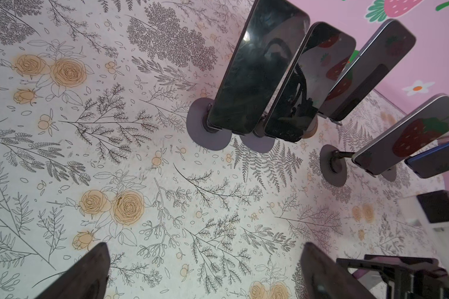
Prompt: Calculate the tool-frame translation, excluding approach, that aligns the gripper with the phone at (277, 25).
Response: Right: 78 mm, up: 95 mm.

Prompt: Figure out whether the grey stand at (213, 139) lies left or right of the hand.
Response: Right.

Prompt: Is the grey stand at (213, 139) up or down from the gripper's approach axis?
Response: Down.

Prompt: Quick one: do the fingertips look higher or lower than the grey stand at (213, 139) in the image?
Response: Lower.

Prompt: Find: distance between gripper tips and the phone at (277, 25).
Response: 216 mm.

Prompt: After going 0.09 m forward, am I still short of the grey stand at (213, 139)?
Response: Yes.

